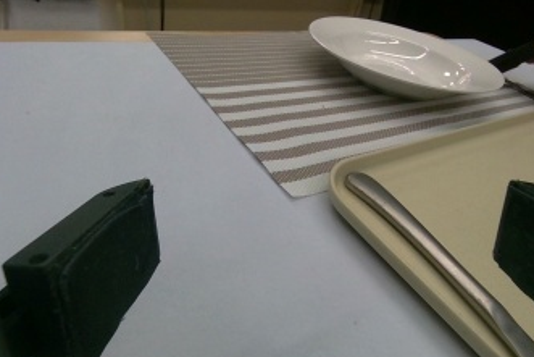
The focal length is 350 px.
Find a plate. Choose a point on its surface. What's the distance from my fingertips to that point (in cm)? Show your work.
Where the fingertips would meet: pixel (320, 207), depth ~ 11.2 cm
Plate: pixel (410, 63), depth ~ 43.3 cm
Ahead = object depth - fingertip depth = 43.3 - 11.2 = 32.1 cm
Right of the fingertips ~ 14.3 cm
Down from the fingertips ~ -15.9 cm
Distance = sqrt(ahead**2 + right**2 + down**2) = sqrt(32.1**2 + 14.3**2 + (-15.9)**2) = 38.6 cm
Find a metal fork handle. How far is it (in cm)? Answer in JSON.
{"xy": [373, 188], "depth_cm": 21.0}
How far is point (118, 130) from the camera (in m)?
0.23
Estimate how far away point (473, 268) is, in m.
0.18
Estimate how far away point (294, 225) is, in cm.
19.0
